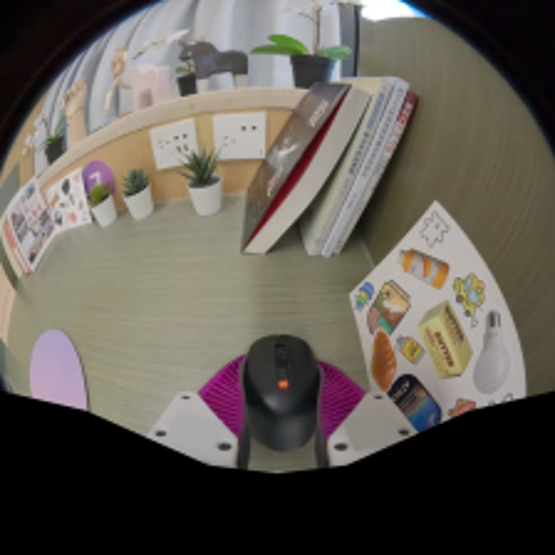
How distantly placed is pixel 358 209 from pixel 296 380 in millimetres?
202

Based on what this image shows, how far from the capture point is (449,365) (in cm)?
11.0

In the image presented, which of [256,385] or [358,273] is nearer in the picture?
[256,385]

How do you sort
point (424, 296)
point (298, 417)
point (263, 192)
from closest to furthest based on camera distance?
point (298, 417) < point (424, 296) < point (263, 192)

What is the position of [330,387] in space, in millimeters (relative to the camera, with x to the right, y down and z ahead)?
(31, 65, 113)

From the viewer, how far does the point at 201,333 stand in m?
0.217

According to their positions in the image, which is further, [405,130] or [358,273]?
[358,273]

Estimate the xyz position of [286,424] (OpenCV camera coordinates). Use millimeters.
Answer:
(5, 89, 108)

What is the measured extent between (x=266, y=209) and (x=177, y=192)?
0.832ft

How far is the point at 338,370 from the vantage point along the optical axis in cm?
13.3

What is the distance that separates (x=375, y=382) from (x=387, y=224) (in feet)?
0.617

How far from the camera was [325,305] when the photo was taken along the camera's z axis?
0.803 ft

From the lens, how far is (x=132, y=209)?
0.333m

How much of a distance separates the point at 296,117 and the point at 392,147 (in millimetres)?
153

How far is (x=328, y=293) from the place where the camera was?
0.840 ft

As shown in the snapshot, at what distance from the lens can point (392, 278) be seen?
7.56 inches

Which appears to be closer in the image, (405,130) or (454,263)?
(454,263)

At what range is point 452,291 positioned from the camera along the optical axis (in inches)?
4.95

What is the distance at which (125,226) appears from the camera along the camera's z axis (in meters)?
0.343

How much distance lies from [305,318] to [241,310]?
7.2cm

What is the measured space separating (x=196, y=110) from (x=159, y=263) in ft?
0.863

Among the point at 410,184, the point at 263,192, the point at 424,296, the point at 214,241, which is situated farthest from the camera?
the point at 214,241

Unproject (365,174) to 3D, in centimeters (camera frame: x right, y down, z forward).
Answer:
(9.3, -10.9, 20.0)
